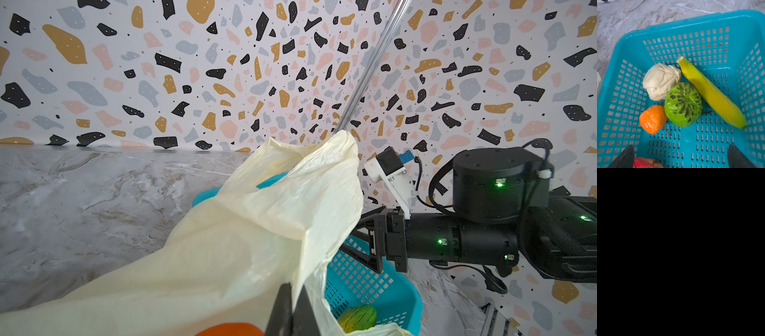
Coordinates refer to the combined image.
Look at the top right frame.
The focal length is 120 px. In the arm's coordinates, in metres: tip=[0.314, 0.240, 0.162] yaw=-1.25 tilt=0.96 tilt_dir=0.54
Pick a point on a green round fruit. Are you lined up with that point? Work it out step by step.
Green round fruit: pixel (682, 105)
Spot straight below the gripper: (702, 147)
Gap right in the picture ~ -0.016 m
Gap up in the picture ~ 0.058 m
Picture right, in the arm's axes = (cos(yaw), sin(yaw)) = (cos(-1.25), sin(-1.25)) = (0.315, -0.949)
Picture up, in the arm's axes = (-sin(yaw), cos(yaw)) = (0.949, 0.315)
Move = gap right * picture right + gap up * picture up = -0.016 * (0.315, -0.949) + 0.058 * (0.949, 0.315) = (0.050, 0.033) m
Goal = tip + move = (0.314, 0.240) + (0.050, 0.033) = (0.364, 0.273) m
Distance to move = sqrt(0.050**2 + 0.033**2) = 0.060 m
Lined up (within 0.02 m)? 0.060 >= 0.02, so no
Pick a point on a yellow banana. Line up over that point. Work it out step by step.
Yellow banana: pixel (711, 92)
Spot straight below the gripper: (702, 147)
Gap right in the picture ~ 0.030 m
Gap up in the picture ~ 0.088 m
Picture right, in the arm's axes = (cos(yaw), sin(yaw)) = (cos(-1.25), sin(-1.25)) = (0.315, -0.949)
Picture up, in the arm's axes = (-sin(yaw), cos(yaw)) = (0.949, 0.315)
Move = gap right * picture right + gap up * picture up = 0.030 * (0.315, -0.949) + 0.088 * (0.949, 0.315) = (0.093, -0.001) m
Goal = tip + move = (0.314, 0.240) + (0.093, -0.001) = (0.407, 0.239) m
Distance to move = sqrt(0.093**2 + (-0.001)**2) = 0.093 m
Lined up before moving (within 0.02 m)? 0.093 >= 0.02, so no
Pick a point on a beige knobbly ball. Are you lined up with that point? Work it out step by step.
Beige knobbly ball: pixel (661, 81)
Spot straight below the gripper: (702, 147)
Gap right in the picture ~ -0.061 m
Gap up in the picture ~ 0.107 m
Picture right, in the arm's axes = (cos(yaw), sin(yaw)) = (cos(-1.25), sin(-1.25)) = (0.315, -0.949)
Picture up, in the arm's axes = (-sin(yaw), cos(yaw)) = (0.949, 0.315)
Move = gap right * picture right + gap up * picture up = -0.061 * (0.315, -0.949) + 0.107 * (0.949, 0.315) = (0.082, 0.092) m
Goal = tip + move = (0.314, 0.240) + (0.082, 0.092) = (0.396, 0.332) m
Distance to move = sqrt(0.082**2 + 0.092**2) = 0.123 m
Lined up (within 0.02 m)? 0.123 >= 0.02, so no
